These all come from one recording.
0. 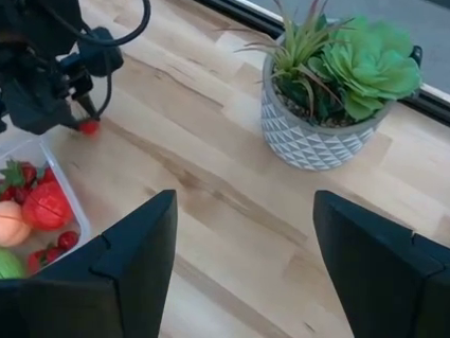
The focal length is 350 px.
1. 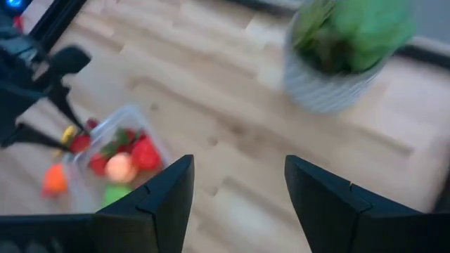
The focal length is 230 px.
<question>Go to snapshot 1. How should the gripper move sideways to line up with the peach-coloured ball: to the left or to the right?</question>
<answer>left</answer>
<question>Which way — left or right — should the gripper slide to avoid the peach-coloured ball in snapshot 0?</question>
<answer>right</answer>
